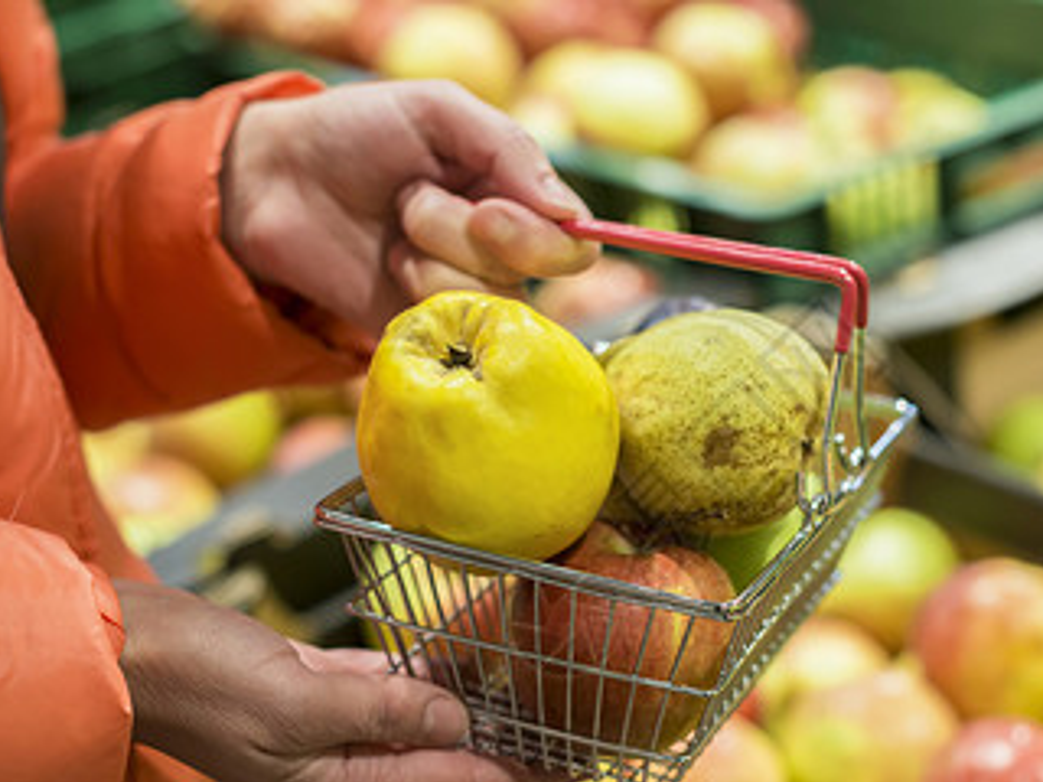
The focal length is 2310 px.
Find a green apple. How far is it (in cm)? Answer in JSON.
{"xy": [865, 734], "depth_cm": 101.6}
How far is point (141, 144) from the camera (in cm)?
81.0
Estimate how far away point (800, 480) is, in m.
0.695
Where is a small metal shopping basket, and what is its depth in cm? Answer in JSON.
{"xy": [604, 623], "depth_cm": 69.1}
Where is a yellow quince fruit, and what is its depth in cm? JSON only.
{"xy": [487, 428], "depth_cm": 64.9}
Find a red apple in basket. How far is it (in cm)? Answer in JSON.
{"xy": [620, 643], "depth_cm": 69.2}
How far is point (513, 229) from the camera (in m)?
0.722
